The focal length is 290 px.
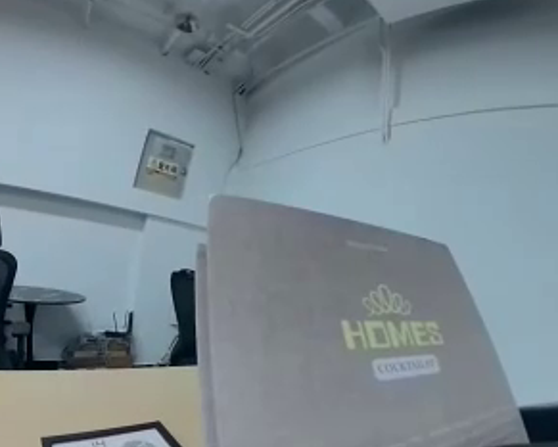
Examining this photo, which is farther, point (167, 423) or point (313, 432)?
point (167, 423)

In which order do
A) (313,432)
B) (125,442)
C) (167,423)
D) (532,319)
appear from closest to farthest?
(313,432) < (125,442) < (167,423) < (532,319)

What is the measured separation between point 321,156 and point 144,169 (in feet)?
5.089

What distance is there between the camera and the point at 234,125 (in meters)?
3.187

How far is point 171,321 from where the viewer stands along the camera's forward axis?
104.57 inches

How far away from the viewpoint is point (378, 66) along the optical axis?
2019 mm

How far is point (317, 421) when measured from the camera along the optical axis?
0.074m

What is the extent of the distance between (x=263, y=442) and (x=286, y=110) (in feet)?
9.401

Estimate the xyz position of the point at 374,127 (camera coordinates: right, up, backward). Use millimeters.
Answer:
(598, 646, -1865)

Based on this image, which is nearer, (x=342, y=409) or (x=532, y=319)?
(x=342, y=409)

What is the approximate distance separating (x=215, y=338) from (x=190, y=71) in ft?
10.924

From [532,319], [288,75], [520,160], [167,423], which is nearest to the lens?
[167,423]

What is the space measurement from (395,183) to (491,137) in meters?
0.572

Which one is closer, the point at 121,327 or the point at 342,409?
the point at 342,409

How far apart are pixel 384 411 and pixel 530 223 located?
1.409m

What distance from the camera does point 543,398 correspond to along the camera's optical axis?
2.337 feet

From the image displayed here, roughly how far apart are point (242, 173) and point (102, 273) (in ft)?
5.172

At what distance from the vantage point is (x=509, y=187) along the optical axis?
1.135 m

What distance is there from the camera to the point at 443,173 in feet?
4.644

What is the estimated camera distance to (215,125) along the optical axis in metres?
3.059

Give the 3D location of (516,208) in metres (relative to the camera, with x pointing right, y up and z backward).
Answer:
(1.053, 0.138, -1.079)

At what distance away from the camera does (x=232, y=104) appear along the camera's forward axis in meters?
3.179

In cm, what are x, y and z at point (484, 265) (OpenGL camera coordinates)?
(92.6, -14.3, -111.2)
